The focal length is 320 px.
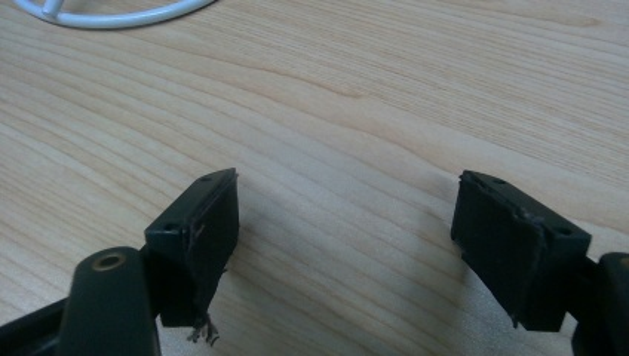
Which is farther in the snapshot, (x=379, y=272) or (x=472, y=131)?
(x=472, y=131)

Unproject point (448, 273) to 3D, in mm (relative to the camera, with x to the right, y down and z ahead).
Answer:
(43, 31, 102)

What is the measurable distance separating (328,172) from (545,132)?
0.09 meters

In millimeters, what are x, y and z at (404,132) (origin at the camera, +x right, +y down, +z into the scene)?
(36, -18, 128)

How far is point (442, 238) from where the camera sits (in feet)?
0.35

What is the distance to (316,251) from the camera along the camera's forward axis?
4.15 inches

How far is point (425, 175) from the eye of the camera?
0.389 feet

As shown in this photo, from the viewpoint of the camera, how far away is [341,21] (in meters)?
0.16

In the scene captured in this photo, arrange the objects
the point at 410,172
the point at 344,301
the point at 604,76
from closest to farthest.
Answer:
1. the point at 344,301
2. the point at 410,172
3. the point at 604,76

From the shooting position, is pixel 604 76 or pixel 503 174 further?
pixel 604 76

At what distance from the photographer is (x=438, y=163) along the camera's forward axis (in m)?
0.12

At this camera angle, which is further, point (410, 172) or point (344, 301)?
point (410, 172)

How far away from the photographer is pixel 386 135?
0.13 meters

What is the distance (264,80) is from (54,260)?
10.0 cm

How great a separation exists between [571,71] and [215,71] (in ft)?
0.52

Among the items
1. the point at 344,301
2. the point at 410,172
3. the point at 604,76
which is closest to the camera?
the point at 344,301

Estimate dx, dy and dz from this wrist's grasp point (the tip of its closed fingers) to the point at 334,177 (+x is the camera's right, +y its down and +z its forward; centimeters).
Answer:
(-0.1, -0.7, 0.6)

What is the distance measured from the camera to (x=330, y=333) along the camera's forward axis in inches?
3.71

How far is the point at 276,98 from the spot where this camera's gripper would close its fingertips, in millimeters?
52

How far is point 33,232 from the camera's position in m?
0.11

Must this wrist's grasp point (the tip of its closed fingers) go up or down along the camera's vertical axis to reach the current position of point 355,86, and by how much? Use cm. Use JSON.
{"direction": "up", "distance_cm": 4.6}

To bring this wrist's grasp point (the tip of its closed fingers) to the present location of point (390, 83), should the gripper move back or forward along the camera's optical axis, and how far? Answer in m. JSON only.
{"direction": "forward", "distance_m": 0.028}

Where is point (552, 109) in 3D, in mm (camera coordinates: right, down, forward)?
(100, -29, 134)

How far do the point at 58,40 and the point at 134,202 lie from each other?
10.3 centimetres

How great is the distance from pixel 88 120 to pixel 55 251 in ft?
0.18

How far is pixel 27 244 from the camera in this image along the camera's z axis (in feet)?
0.35
